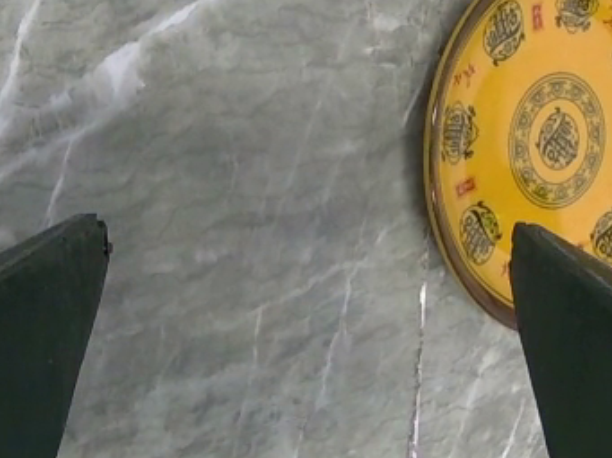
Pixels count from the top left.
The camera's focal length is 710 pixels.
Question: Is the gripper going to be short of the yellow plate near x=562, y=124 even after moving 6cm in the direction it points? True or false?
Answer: True

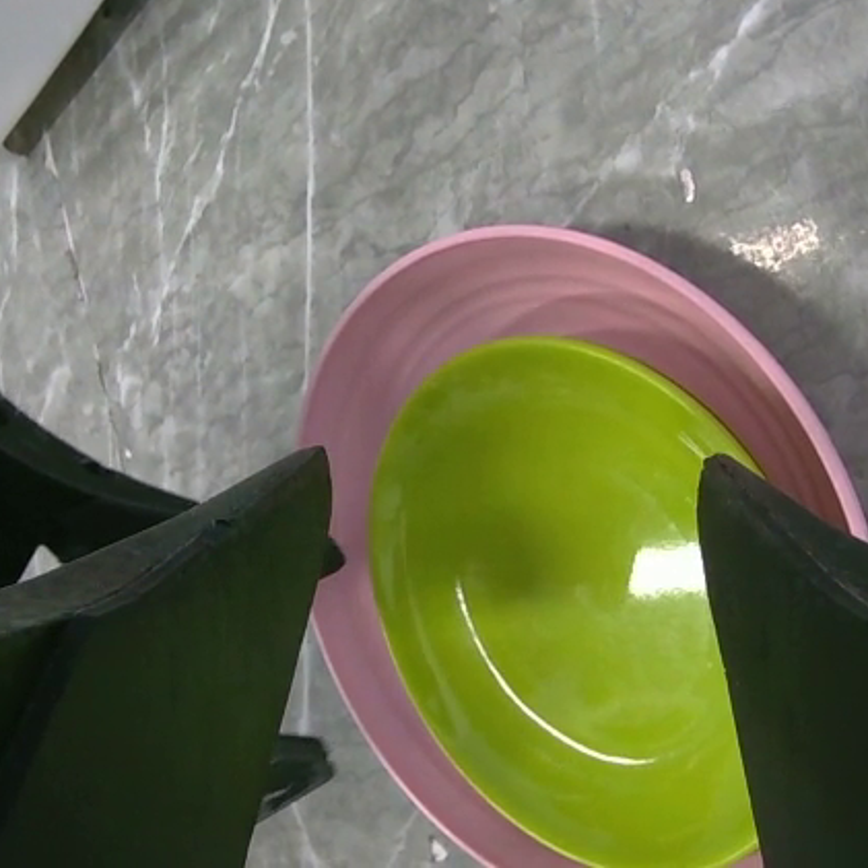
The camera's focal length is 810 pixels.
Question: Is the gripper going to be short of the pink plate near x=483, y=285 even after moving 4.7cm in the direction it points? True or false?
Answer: True

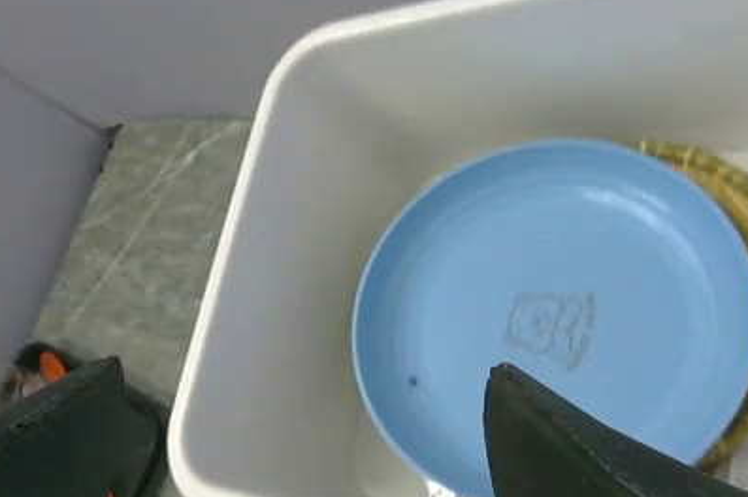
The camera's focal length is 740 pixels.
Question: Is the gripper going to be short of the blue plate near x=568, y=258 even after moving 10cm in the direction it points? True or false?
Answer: True

